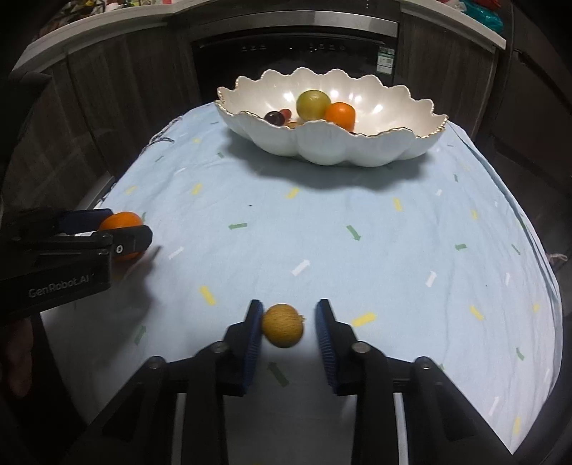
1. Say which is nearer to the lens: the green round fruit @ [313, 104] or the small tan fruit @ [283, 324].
Looks like the small tan fruit.
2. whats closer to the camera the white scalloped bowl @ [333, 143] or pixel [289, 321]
Pixel [289, 321] is nearer.
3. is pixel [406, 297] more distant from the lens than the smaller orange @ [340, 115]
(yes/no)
No
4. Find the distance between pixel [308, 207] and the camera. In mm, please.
About 176 millimetres.
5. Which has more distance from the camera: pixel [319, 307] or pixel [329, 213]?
Pixel [329, 213] lies farther out.
